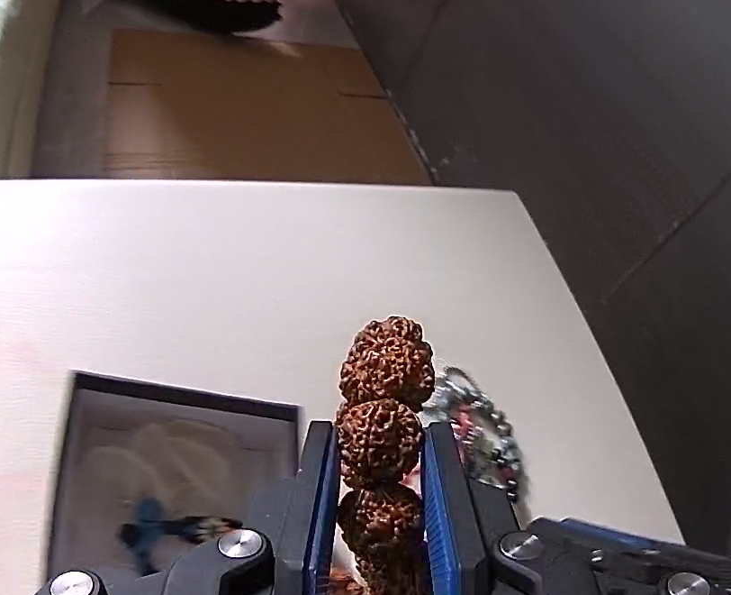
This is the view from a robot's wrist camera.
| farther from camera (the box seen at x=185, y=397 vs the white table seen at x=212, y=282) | white table |
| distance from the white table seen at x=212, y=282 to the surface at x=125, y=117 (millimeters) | 812 |
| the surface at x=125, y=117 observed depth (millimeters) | 959 |
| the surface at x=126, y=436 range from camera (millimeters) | 227 |
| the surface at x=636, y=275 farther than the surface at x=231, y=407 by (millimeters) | 491 |
